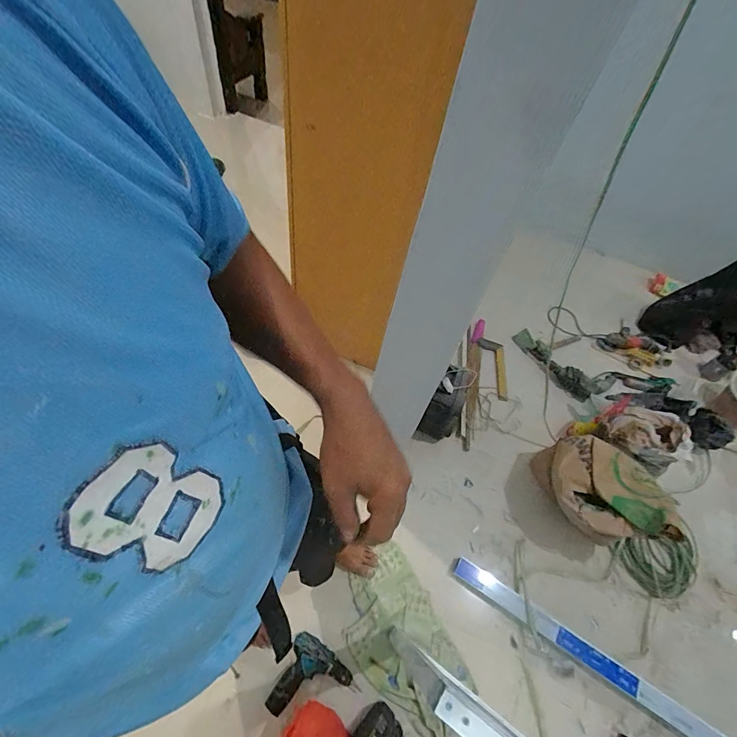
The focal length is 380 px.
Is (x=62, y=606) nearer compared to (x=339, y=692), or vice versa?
(x=62, y=606)

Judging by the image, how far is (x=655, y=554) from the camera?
4.182 ft

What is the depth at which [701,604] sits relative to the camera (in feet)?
3.912

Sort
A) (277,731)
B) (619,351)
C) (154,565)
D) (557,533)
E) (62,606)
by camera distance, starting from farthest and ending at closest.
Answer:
(619,351), (557,533), (277,731), (154,565), (62,606)

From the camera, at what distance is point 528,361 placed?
1.738 metres

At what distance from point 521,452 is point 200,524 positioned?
146.0 centimetres

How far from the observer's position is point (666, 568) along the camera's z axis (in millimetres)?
1253

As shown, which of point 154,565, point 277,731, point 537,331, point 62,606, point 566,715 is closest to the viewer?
point 62,606

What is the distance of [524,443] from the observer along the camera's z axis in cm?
150.6

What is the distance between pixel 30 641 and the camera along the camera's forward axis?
0.155 meters

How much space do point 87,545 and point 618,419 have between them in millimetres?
1500

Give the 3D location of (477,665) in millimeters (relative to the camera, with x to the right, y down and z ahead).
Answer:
(331, 911, 1124)

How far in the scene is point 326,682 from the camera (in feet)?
3.213

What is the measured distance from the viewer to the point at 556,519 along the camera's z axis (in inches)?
53.11

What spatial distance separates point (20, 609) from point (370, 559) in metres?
1.152

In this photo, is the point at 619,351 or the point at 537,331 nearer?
the point at 619,351

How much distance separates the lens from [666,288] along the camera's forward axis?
2074 mm

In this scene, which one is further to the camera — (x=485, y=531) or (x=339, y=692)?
(x=485, y=531)

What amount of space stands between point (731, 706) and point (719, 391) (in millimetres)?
1165

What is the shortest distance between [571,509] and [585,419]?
51.0 cm

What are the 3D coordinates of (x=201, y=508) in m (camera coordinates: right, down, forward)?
(-0.103, 0.088, 0.228)

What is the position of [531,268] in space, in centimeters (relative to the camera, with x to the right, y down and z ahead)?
(48.8, -29.2, 117.4)

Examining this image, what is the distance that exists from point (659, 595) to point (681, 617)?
0.234 ft
